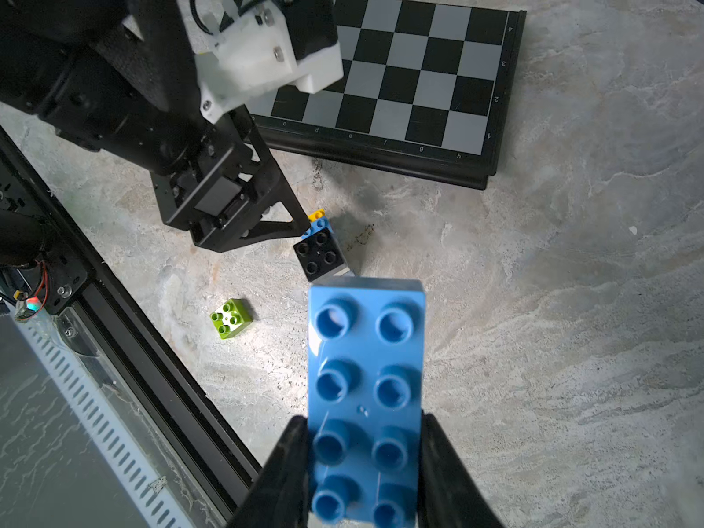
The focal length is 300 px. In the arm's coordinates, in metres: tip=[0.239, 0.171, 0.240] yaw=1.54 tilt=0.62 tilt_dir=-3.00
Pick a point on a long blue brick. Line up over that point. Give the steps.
Long blue brick: at (365, 366)
Where the gripper would land: (359, 429)
Gap right in the picture ~ 0.004 m
Gap up in the picture ~ 0.021 m
Picture right, in the arm's axes = (cos(yaw), sin(yaw)) = (cos(1.54), sin(1.54)) = (0.031, 1.000)
Picture up, in the arm's axes = (-sin(yaw), cos(yaw)) = (-1.000, 0.031)
Move = gap right * picture right + gap up * picture up = 0.004 * (0.031, 1.000) + 0.021 * (-1.000, 0.031) = (-0.021, 0.005) m
New position = tip + move = (0.239, 0.171) + (-0.021, 0.005) = (0.218, 0.176) m
Distance to move = sqrt((-0.021)**2 + 0.005**2) = 0.022 m
Lined up to begin with (within 0.02 m)? 0.022 >= 0.02, so no
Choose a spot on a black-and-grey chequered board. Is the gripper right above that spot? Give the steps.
Black-and-grey chequered board: at (422, 82)
Where the gripper would land: (359, 429)
Gap right in the picture ~ 0.042 m
Gap up in the picture ~ 0.259 m
Picture right, in the arm's axes = (cos(yaw), sin(yaw)) = (cos(1.54), sin(1.54)) = (0.031, 1.000)
Picture up, in the arm's axes = (-sin(yaw), cos(yaw)) = (-1.000, 0.031)
Move = gap right * picture right + gap up * picture up = 0.042 * (0.031, 1.000) + 0.259 * (-1.000, 0.031) = (-0.258, 0.050) m
New position = tip + move = (0.239, 0.171) + (-0.258, 0.050) = (-0.019, 0.221) m
Distance to move = sqrt((-0.258)**2 + 0.050**2) = 0.263 m
Lined up (within 0.02 m)? 0.263 >= 0.02, so no
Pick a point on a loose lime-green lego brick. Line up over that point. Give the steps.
Loose lime-green lego brick: at (231, 317)
Where the gripper would land: (359, 429)
Gap right in the picture ~ -0.174 m
Gap up in the picture ~ 0.023 m
Picture right, in the arm's axes = (cos(yaw), sin(yaw)) = (cos(1.54), sin(1.54)) = (0.031, 1.000)
Picture up, in the arm's axes = (-sin(yaw), cos(yaw)) = (-1.000, 0.031)
Move = gap right * picture right + gap up * picture up = -0.174 * (0.031, 1.000) + 0.023 * (-1.000, 0.031) = (-0.028, -0.173) m
New position = tip + move = (0.239, 0.171) + (-0.028, -0.173) = (0.211, -0.002) m
Distance to move = sqrt((-0.028)**2 + (-0.173)**2) = 0.175 m
Lined up to begin with (within 0.02 m)? 0.175 >= 0.02, so no
